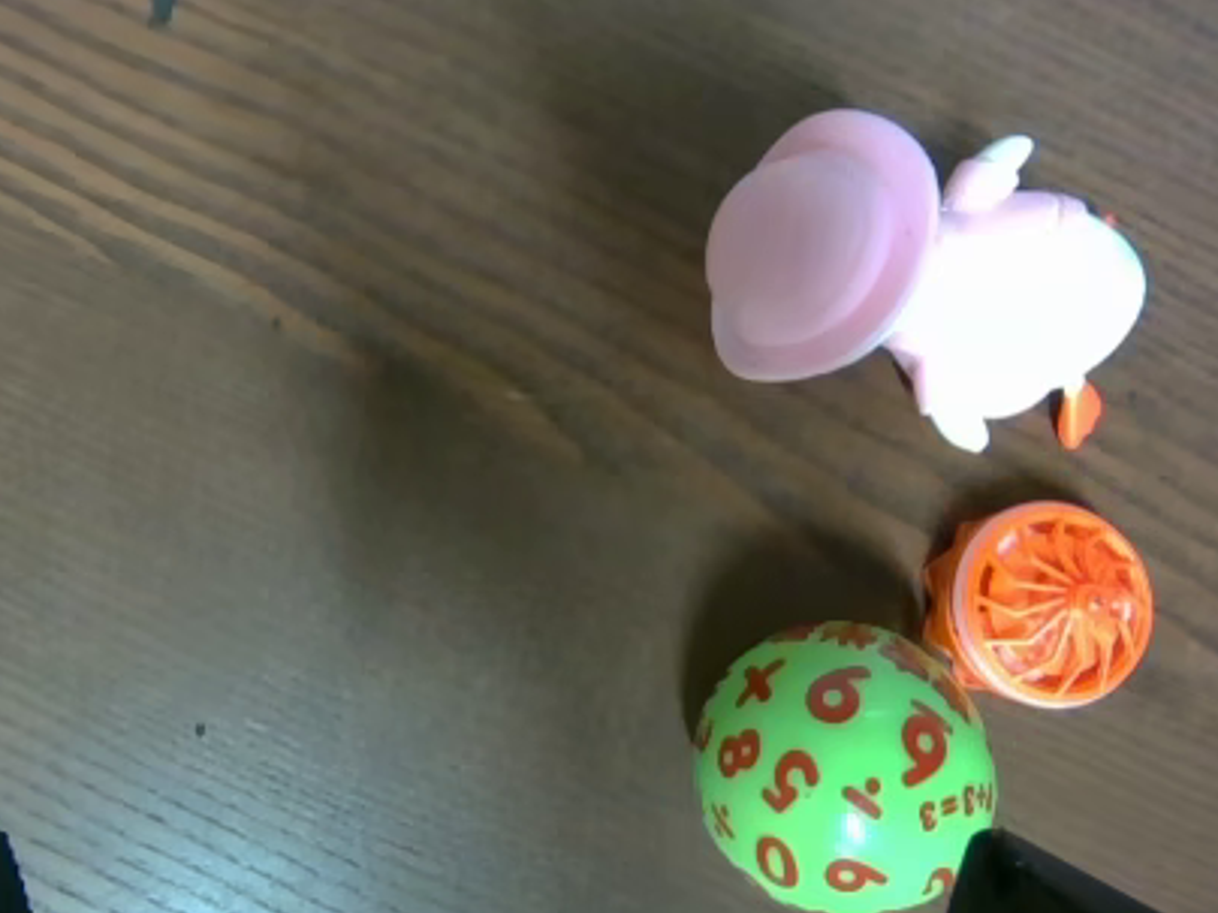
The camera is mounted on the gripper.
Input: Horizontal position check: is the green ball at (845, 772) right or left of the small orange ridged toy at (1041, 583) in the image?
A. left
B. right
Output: A. left
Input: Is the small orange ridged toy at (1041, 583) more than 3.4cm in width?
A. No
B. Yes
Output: B. Yes
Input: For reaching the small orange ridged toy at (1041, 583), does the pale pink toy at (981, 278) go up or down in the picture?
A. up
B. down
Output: B. down
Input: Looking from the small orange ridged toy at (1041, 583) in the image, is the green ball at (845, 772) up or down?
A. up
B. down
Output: B. down
